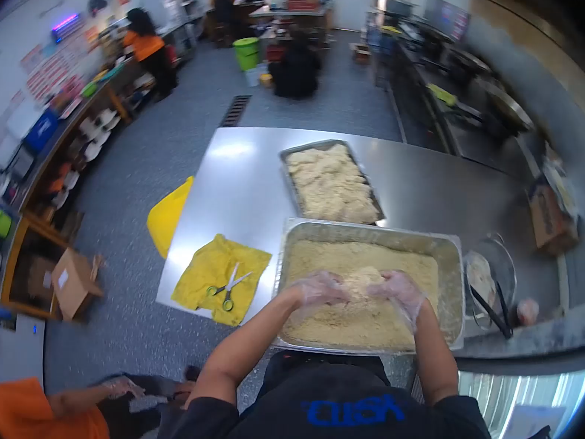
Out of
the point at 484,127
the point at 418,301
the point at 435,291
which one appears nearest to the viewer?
the point at 418,301

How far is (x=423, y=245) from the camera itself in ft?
2.00

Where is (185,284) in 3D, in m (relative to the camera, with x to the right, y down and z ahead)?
(-0.346, 0.212, 0.663)

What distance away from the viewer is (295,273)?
62.9 cm

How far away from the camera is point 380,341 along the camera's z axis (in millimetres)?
508

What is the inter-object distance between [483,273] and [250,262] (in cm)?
81.8

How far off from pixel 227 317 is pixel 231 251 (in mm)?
206

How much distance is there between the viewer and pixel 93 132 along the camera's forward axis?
1.79m

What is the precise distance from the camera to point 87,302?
1.34 meters

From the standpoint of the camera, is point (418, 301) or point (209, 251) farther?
point (209, 251)

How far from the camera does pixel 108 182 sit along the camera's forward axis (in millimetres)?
1812

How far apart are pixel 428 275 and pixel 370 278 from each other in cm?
31.7

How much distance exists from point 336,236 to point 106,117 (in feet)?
9.75

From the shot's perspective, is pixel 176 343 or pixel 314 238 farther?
pixel 176 343

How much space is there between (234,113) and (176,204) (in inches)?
59.46

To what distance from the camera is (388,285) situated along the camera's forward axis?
42.6 centimetres

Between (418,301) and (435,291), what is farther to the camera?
(435,291)

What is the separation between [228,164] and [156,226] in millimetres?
585

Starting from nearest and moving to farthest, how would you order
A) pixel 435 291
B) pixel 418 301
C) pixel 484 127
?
pixel 418 301, pixel 435 291, pixel 484 127

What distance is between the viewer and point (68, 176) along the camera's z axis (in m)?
1.54

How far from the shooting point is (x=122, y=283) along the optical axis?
145.1cm

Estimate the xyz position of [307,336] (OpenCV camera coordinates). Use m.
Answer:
(0.042, 0.305, 0.543)

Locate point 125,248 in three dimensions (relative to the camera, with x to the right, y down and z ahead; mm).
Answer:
(-1443, 248, 1594)
